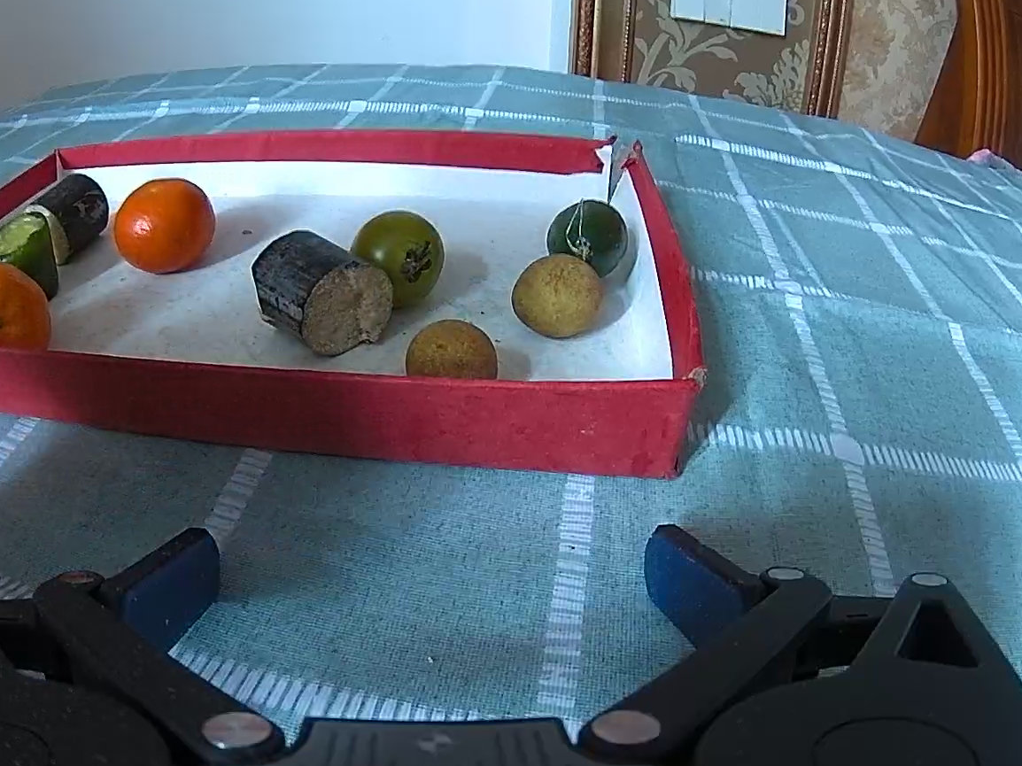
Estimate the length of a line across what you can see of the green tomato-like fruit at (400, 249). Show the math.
Real size: about 3.3 cm
Edge pixels: (374, 216), (432, 289)
Apparent size = sqrt((432 - 374)^2 + (289 - 216)^2) = 93 px
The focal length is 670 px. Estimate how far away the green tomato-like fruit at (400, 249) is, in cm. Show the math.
Depth = focal length * real size / apparent size = 670 * 3.3 / 93 = 23.8 cm
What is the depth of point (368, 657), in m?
0.14
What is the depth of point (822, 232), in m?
0.32
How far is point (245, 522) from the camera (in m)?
0.17
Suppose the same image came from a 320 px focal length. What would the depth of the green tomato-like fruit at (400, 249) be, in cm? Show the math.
Depth = focal length * real size / apparent size = 320 * 3.3 / 93 = 11.4 cm
